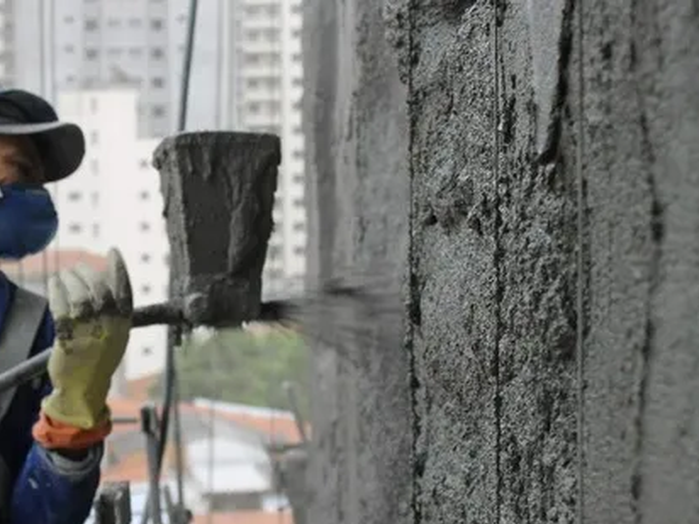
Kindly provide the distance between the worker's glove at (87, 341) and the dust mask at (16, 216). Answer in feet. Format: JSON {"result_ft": 1.0}
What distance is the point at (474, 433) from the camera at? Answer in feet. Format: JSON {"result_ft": 5.6}
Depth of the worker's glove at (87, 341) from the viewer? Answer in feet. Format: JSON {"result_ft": 6.6}
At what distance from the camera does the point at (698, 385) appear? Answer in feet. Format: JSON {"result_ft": 4.4}
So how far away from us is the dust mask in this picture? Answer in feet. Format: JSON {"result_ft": 7.3}
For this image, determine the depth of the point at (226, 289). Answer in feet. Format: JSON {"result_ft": 7.1}
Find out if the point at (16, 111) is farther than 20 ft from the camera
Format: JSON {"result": false}
